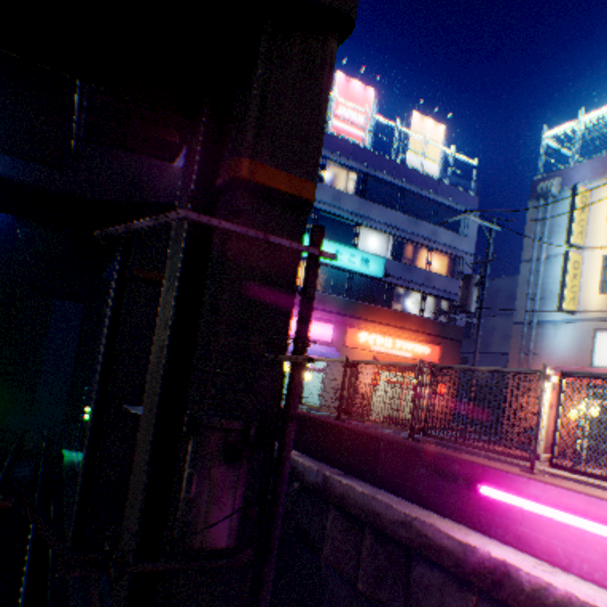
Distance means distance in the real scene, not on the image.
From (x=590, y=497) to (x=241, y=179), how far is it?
269 inches

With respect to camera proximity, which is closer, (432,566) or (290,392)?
(432,566)

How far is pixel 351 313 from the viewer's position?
30.0 meters

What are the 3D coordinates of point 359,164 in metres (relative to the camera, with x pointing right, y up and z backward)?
(3.52, 8.06, -30.97)

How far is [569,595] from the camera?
385 cm

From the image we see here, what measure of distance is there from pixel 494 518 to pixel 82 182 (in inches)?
751

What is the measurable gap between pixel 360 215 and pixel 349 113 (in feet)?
22.6

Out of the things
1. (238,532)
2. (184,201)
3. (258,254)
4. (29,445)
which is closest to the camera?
(238,532)

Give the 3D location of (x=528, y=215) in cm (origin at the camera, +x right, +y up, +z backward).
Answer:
(1085, 423, -2366)

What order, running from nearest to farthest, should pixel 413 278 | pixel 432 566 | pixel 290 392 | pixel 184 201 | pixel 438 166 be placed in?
pixel 432 566 < pixel 290 392 < pixel 184 201 < pixel 413 278 < pixel 438 166

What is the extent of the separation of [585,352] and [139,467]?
1722 centimetres

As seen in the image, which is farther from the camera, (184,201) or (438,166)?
(438,166)

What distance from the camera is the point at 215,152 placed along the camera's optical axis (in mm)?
9496

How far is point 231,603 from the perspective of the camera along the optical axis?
8.15 m

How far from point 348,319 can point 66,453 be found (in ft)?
79.8

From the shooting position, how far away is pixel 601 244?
1949 centimetres

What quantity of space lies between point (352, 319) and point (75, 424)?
37697 mm

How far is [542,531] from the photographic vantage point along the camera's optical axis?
4.81 m

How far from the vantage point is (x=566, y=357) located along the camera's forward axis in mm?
19770

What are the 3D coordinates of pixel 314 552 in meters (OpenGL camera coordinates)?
(0.21, -4.28, -8.44)

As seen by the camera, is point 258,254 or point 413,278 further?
point 413,278

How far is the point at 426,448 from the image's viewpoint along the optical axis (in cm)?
687

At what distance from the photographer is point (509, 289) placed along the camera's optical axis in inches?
1466
